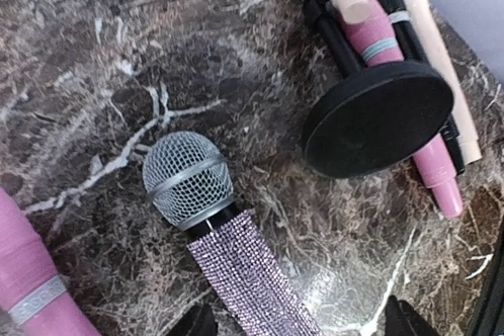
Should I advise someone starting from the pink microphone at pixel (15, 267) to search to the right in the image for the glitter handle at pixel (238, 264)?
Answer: yes
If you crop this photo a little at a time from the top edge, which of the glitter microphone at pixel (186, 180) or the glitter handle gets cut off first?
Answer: the glitter microphone
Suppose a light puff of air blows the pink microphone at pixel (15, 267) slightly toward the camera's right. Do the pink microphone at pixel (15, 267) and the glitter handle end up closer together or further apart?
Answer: closer together
